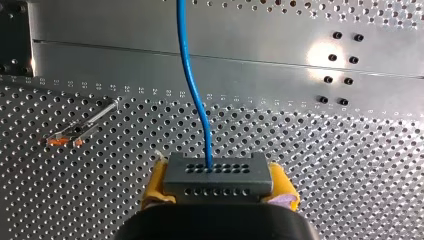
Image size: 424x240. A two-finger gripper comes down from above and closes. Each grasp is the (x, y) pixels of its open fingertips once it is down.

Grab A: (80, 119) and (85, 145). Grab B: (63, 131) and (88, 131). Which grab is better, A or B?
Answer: A

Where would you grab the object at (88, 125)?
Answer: [[40, 133], [111, 129]]

